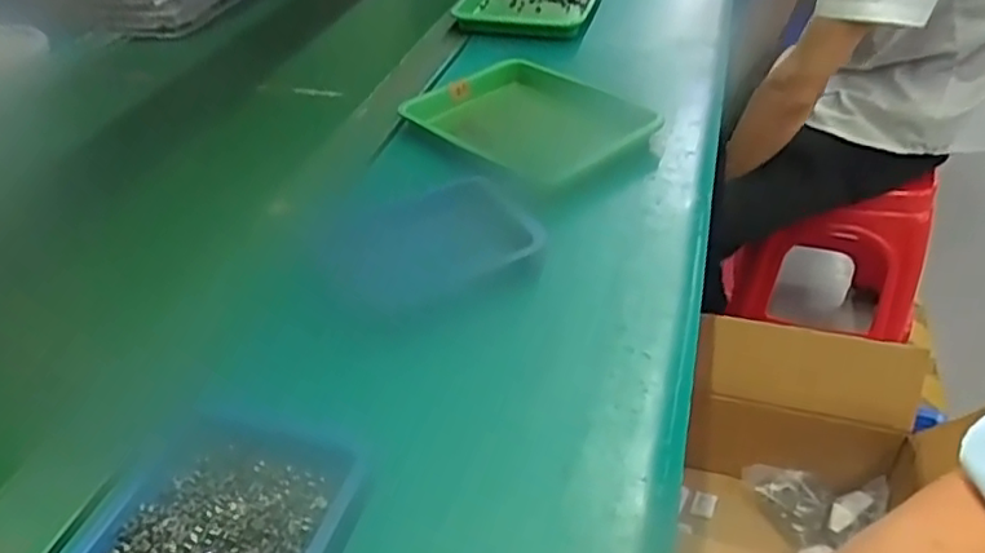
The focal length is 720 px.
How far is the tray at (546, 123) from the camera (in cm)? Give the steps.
Edge pixels: (399, 108), (661, 124)
Real size ≈ 25.4 cm
Size in pixels = √((661 − 399)² + (124 − 108)²) = 262 px
Depth = focal length × real size / size in pixels = 720 × 25.4 / 262 = 69.8 cm
